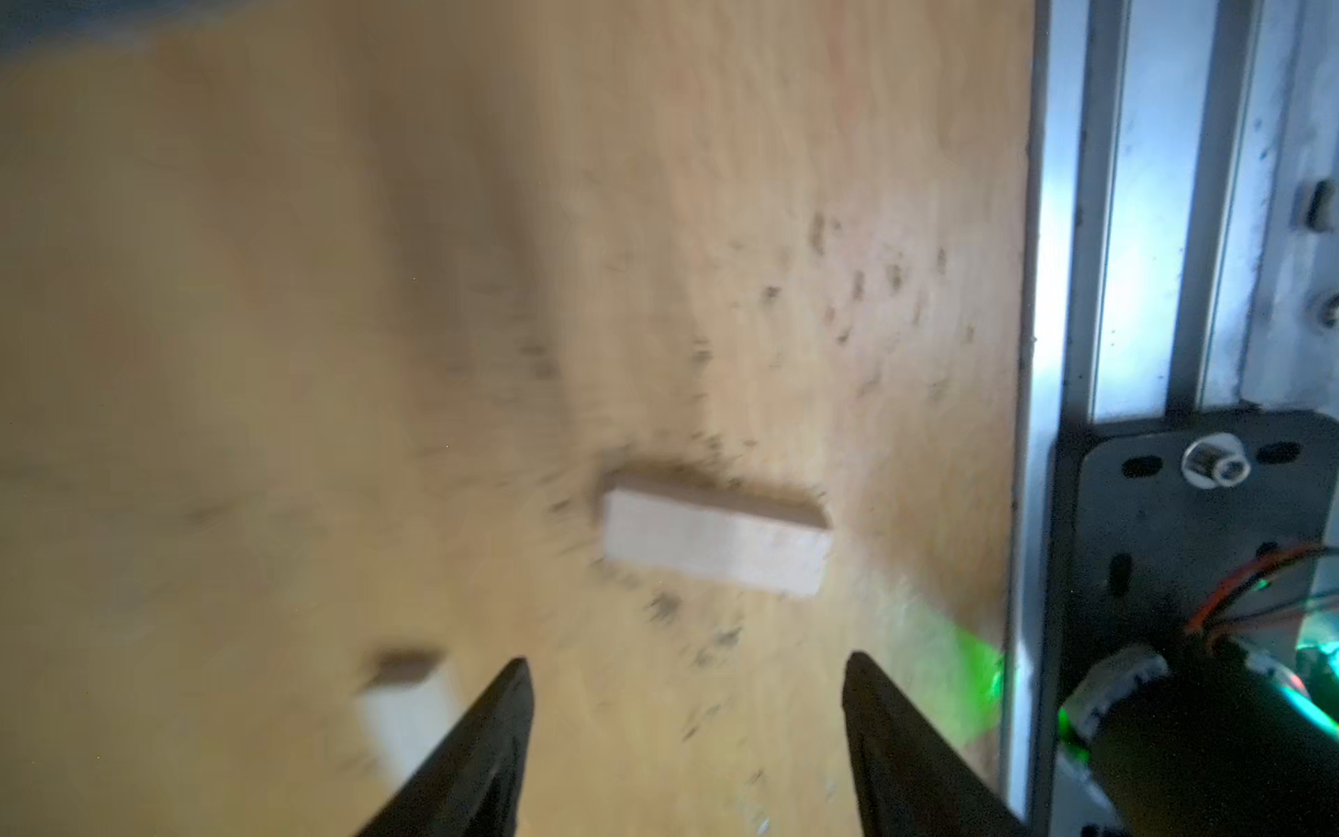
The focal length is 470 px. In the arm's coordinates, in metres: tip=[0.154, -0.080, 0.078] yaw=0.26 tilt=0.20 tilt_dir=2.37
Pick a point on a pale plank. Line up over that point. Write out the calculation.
Pale plank: at (713, 540)
Spot straight below the gripper: (698, 529)
Error right in the picture ≈ 0.005 m
Error up in the picture ≈ -0.004 m
Picture right, in the arm's axes = (cos(yaw), sin(yaw)) = (cos(0.26), sin(0.26)) = (0.966, 0.257)
Picture up, in the arm's axes = (-sin(yaw), cos(yaw)) = (-0.257, 0.966)
Move = error right × picture right + error up × picture up = 0.005 × (0.966, 0.257) + (-0.004) × (-0.257, 0.966) = (0.006, -0.003) m
Goal = tip + move = (0.154, -0.080) + (0.006, -0.003) = (0.160, -0.083) m
Length of the move = √(0.006² + (-0.003)²) = 0.007 m
Lined up before the move (within 0.02 m)? 0.007 < 0.02, so yes
